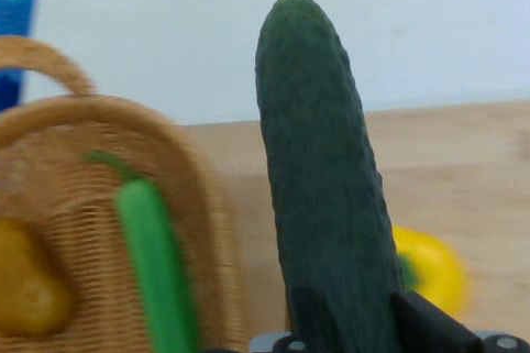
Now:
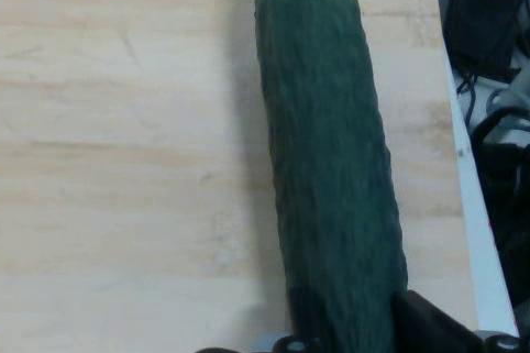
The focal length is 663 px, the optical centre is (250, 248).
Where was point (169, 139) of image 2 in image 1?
out of view
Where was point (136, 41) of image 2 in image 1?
out of view
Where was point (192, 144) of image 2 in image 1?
out of view
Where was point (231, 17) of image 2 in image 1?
out of view
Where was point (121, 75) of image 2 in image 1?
out of view
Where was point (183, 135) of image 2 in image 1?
out of view
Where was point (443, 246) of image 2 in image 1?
out of view
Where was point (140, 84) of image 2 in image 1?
out of view
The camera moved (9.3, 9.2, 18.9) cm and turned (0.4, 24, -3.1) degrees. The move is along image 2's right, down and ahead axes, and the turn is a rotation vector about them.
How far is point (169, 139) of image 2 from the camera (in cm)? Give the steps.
Same point in image 1: out of view, so can't triangulate
Estimated depth ≈ 23.8 cm
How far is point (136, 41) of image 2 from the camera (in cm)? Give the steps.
Same point in image 1: out of view, so can't triangulate
Estimated depth ≈ 25.2 cm
